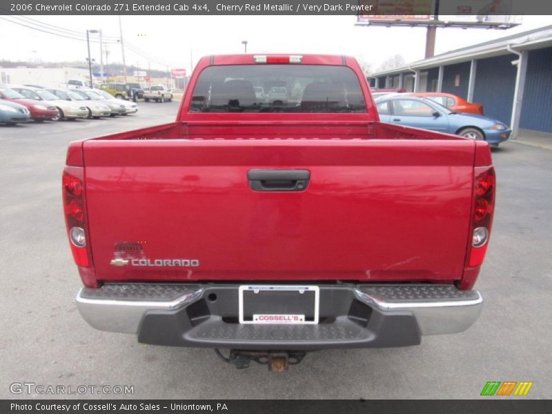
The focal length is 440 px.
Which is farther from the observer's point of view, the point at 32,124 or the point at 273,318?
the point at 32,124

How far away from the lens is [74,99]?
24797 millimetres

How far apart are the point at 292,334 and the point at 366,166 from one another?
3.04 ft

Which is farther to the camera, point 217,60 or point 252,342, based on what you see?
point 217,60

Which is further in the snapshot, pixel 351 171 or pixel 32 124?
pixel 32 124

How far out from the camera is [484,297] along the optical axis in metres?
4.04

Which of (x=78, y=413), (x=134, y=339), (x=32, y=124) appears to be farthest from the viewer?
(x=32, y=124)

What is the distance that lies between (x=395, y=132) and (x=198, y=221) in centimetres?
220

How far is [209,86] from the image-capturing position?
13.9 feet

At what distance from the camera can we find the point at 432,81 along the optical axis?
2961 cm

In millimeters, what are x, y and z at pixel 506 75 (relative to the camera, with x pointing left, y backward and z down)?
(-10826, -20609, -6165)

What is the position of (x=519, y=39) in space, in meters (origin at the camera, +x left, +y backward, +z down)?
(-9.06, -16.31, -6.21)

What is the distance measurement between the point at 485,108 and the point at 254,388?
917 inches

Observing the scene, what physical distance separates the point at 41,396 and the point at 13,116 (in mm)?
19677

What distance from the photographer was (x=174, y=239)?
223 cm

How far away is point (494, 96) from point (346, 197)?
74.5 feet

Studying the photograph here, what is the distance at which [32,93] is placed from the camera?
74.5ft

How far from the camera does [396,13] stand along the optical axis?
31.5m

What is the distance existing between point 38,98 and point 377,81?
32.9 m

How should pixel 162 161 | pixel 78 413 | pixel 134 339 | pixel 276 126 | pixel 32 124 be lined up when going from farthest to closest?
1. pixel 32 124
2. pixel 276 126
3. pixel 134 339
4. pixel 78 413
5. pixel 162 161

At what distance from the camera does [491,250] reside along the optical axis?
5.23 metres

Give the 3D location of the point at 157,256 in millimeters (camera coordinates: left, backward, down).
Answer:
(611, -2268, 255)

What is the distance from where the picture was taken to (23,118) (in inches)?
761
